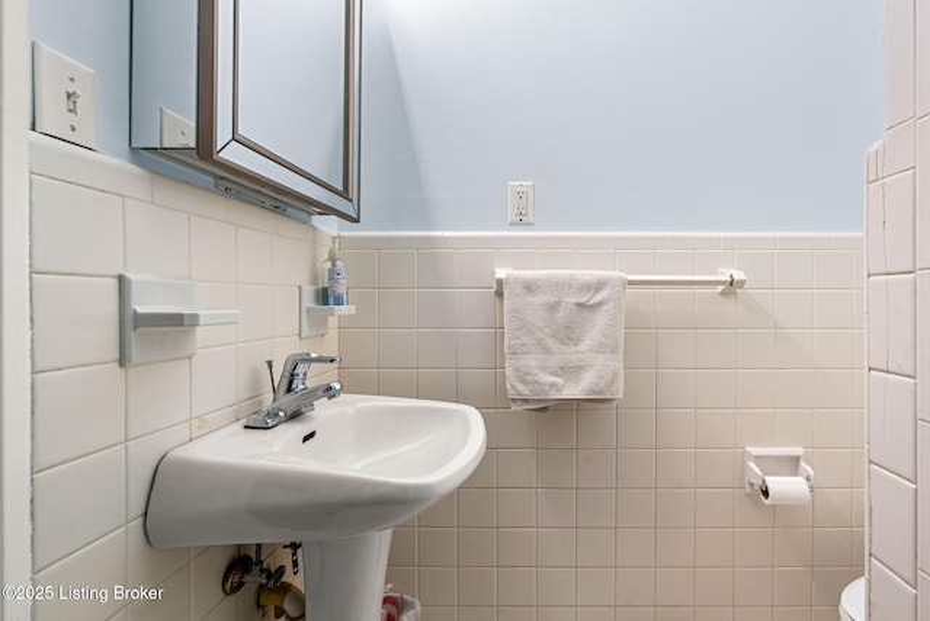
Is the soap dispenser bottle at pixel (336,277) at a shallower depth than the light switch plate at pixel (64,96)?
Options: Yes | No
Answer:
No
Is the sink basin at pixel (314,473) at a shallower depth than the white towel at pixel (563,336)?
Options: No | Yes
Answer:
Yes
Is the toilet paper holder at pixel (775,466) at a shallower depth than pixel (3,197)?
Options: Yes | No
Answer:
No
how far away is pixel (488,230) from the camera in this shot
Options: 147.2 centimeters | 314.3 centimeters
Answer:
147.2 centimeters
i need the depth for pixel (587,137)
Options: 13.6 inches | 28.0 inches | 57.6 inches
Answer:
57.6 inches
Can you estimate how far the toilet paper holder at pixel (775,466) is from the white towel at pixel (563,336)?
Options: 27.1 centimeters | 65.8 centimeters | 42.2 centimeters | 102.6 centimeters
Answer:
65.8 centimeters
